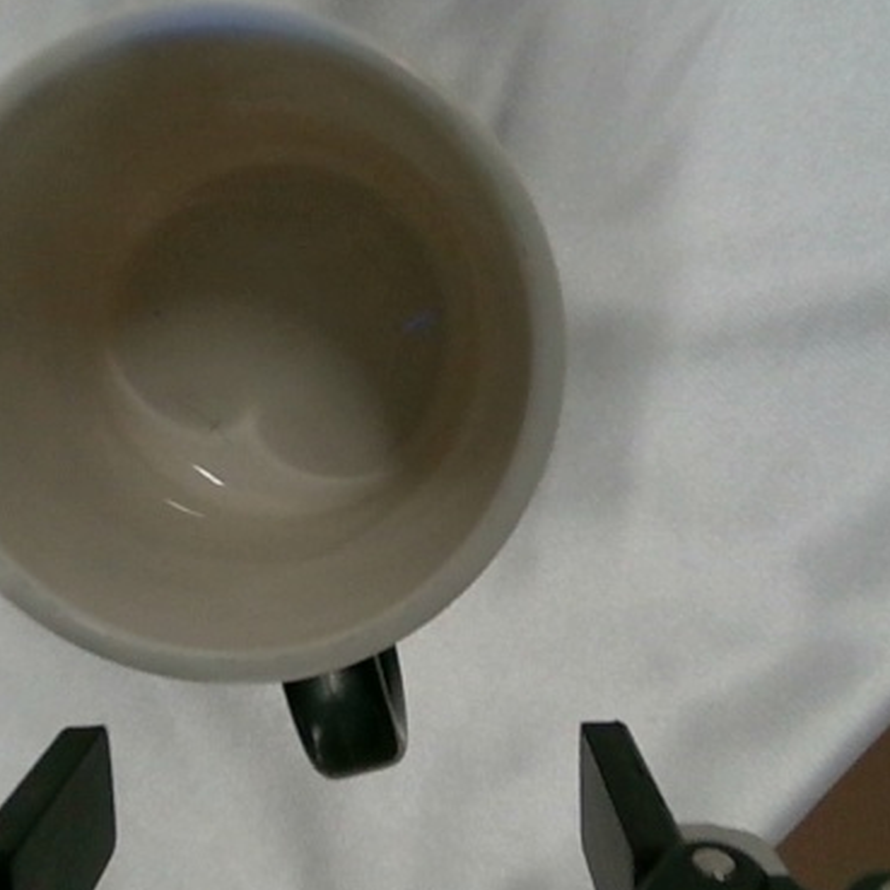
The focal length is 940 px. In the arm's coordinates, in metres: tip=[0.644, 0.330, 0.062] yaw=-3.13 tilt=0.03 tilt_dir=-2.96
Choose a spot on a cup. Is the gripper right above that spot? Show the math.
Cup: at (223, 338)
Where the gripper would land: (347, 748)
Gap right in the image ≈ -0.028 m
Gap up in the image ≈ 0.070 m
Image right, in the arm's axes = (cos(yaw), sin(yaw)) = (cos(-3.13), sin(-3.13)) = (-1.000, -0.012)
Image up, in the arm's axes = (-sin(yaw), cos(yaw)) = (0.012, -1.000)
Move = gap right · image right + gap up · image up = -0.028 · (-1.000, -0.012) + 0.070 · (0.012, -1.000) = (0.029, -0.070) m
Target = tip + move = (0.644, 0.330) + (0.029, -0.070) = (0.673, 0.260) m
Distance to move = √(0.029² + (-0.070)²) = 0.076 m
Lined up (within 0.02 m)? 0.076 ≥ 0.02, so no
